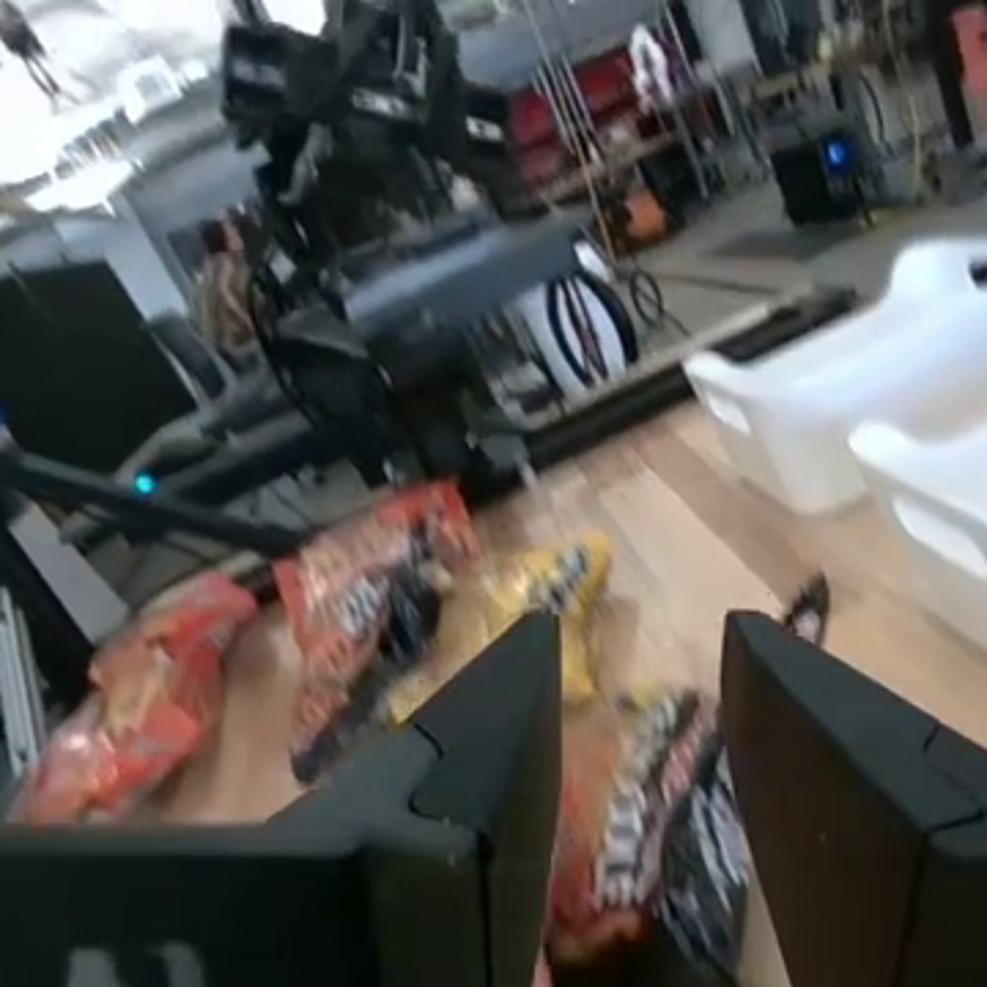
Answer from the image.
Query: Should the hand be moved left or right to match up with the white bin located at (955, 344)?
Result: right
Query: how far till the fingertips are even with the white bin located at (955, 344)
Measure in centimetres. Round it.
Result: approx. 38 centimeters
